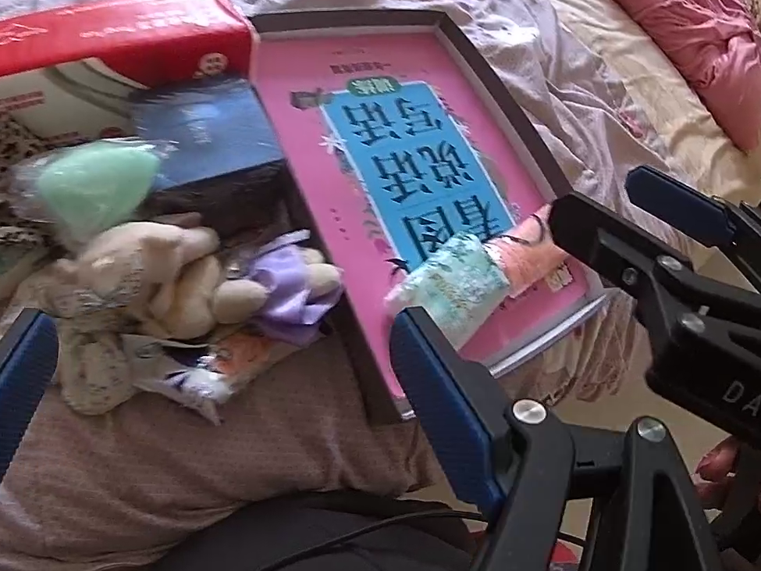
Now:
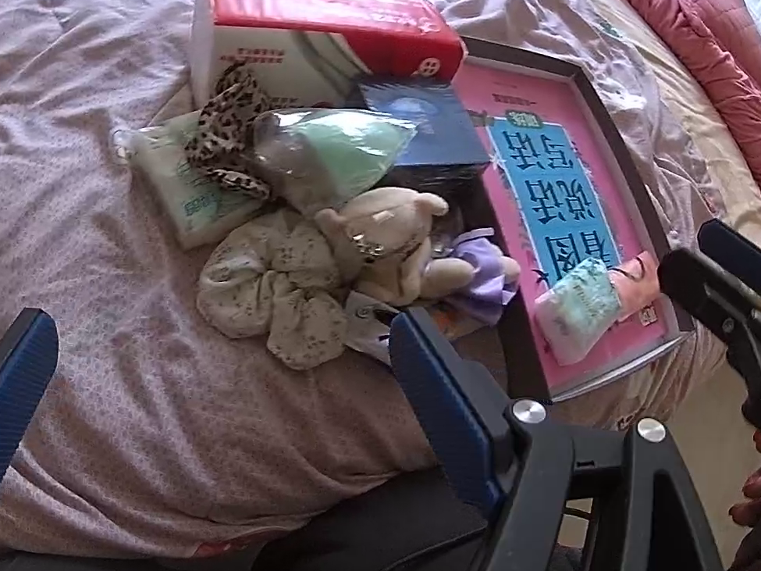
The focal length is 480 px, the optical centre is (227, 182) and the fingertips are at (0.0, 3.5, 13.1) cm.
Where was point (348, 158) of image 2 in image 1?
[73, 203]
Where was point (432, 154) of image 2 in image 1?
[210, 165]
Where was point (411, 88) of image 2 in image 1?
[194, 93]
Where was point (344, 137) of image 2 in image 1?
[68, 182]
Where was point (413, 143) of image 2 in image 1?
[176, 161]
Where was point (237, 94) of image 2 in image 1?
out of view
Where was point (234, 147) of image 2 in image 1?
[3, 202]
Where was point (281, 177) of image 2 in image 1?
[45, 225]
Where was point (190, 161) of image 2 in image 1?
out of view
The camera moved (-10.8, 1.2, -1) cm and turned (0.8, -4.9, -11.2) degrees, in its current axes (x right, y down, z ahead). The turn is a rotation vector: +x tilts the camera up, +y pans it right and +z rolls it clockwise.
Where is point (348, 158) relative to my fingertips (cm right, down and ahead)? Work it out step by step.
Match in image 1: (73, 203)
Lens distortion: small
With the camera's turn undone = (73, 203) rotated by (-0.8, 4.9, 11.2) degrees = (115, 183)
Disparity in x = 115 − 348 = -233 px
Pixels from centre = 115 − 227 = -112 px
Depth = (focal length × move right − pixels from centre × move ahead) ÷ disparity = (480 × (-10.8) − (-112) × (-1)) ÷ (-233) = (-5184 − 112) ÷ (-233) = -5296 ÷ (-233) = 22.7 cm
Right of the camera ≈ 5.9 cm
Down from the camera ≈ -1.2 cm
Offset = (right, down, depth) − fingertips = (5.9, -1.2, 22.7) − (0.0, 3.5, 13.1) = (5.9, -4.7, 9.6) cm
Between the fingers? no
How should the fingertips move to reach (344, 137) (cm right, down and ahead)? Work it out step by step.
Match in image 1: (68, 182)
Lens distortion: small
With the camera's turn undone = (68, 182) rotated by (-0.8, 4.9, 11.2) degrees = (114, 162)
Disparity in x = 114 − 344 = -230 px
Pixels from centre = 114 − 227 = -113 px
Depth = (focal length × move right − pixels from centre × move ahead) ÷ disparity = (480 × (-10.8) − (-113) × (-1)) ÷ (-230) = (-5184 − 113) ÷ (-230) = -5297 ÷ (-230) = 23.0 cm
Right of the camera ≈ 5.8 cm
Down from the camera ≈ -2.2 cm
Offset = (right, down, depth) − fingertips = (5.8, -2.2, 23.0) − (0.0, 3.5, 13.1) = (5.8, -5.7, 9.9) cm
Between the fingers? no
